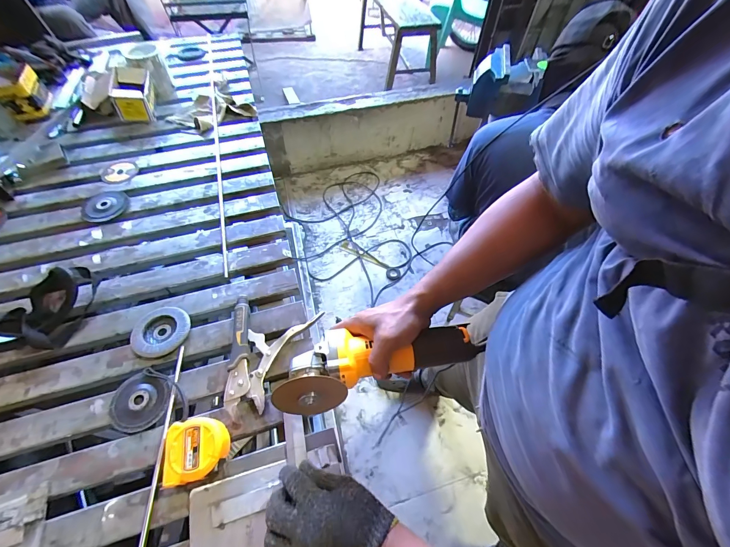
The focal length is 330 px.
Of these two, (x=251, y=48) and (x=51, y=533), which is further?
(x=251, y=48)

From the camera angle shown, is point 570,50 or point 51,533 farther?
point 570,50

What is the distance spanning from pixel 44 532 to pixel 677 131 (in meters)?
0.754

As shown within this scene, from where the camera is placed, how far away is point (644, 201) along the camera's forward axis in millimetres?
219

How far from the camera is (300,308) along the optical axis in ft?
2.045

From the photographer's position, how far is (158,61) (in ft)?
3.060

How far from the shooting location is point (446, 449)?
126.6 centimetres

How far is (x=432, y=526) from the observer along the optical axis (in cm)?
111.9

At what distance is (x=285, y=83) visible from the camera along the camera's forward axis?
7.049ft

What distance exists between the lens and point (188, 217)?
2.390 ft

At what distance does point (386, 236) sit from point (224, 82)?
1.025m

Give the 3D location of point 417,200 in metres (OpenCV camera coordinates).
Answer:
(0.307, -0.426, 1.944)

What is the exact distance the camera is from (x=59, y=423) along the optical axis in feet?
1.619

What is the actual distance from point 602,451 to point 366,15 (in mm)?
2773

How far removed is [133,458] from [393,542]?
376 mm

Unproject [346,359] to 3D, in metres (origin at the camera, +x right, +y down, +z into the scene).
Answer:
(-0.025, 0.114, 0.443)

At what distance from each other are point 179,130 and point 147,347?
0.629m

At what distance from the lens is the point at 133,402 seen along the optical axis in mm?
510

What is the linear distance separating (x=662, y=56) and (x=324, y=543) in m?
0.514

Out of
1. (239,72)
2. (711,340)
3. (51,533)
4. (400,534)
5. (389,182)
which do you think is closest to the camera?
(711,340)

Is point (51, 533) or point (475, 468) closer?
point (51, 533)

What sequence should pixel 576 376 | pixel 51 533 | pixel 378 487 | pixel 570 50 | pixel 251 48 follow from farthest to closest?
pixel 251 48 > pixel 378 487 > pixel 570 50 > pixel 51 533 > pixel 576 376

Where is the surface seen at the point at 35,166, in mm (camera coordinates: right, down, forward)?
(-761, -248, 773)
